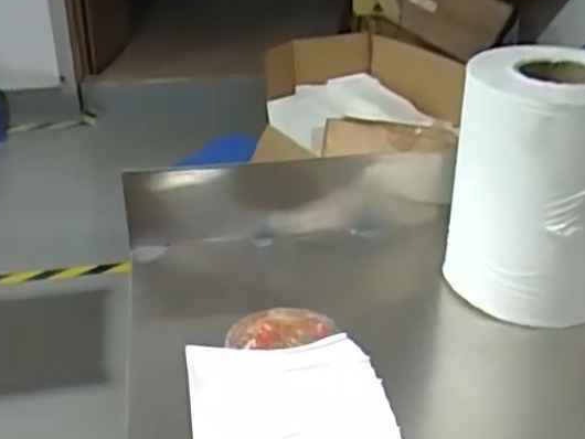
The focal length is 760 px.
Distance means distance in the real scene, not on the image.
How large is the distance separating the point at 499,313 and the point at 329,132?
3.255 feet

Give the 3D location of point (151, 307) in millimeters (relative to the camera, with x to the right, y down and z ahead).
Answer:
(-168, 105, 911)

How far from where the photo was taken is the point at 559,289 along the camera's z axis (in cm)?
75.1

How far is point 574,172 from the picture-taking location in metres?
0.68

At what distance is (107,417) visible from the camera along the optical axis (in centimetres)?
166.2

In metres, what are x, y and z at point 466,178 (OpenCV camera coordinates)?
(0.177, -0.042, 0.773)

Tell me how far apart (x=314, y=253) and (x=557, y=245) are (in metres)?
0.30

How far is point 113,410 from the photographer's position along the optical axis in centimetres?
167.5

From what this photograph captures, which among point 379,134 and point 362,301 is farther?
point 379,134

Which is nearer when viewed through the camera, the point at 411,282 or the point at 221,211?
the point at 221,211

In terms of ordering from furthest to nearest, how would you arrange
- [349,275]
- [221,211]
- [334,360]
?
[349,275]
[221,211]
[334,360]

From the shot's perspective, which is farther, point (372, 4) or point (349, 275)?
point (372, 4)

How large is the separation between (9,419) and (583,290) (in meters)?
1.46

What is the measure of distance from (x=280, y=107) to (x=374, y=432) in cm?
204.8

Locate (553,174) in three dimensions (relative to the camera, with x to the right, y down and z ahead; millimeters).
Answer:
(231, -40, 673)

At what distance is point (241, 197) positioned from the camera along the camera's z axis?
84.8cm

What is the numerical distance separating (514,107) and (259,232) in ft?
1.12

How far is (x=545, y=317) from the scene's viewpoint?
77.1 centimetres

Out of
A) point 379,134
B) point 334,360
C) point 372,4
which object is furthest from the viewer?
point 372,4

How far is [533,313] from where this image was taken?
765 mm

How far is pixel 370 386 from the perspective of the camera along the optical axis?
49.0 centimetres

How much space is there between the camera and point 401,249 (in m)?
0.93

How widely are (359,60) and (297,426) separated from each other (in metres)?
2.50
